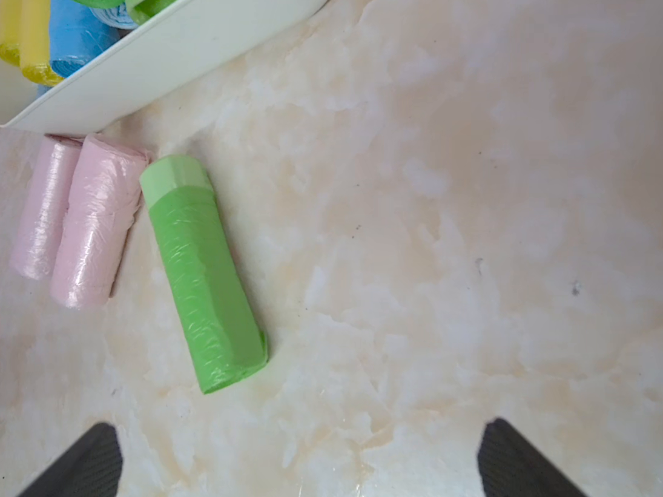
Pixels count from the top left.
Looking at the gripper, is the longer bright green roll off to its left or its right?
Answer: left
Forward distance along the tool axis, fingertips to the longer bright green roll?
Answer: 15.3 centimeters
